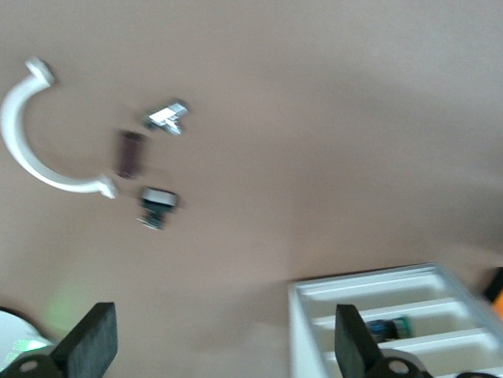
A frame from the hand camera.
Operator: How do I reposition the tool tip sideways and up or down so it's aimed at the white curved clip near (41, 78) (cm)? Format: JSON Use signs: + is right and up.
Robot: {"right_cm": -24.9, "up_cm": 16.6}
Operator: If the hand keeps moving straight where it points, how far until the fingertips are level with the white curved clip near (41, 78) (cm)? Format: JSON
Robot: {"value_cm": 31.2}
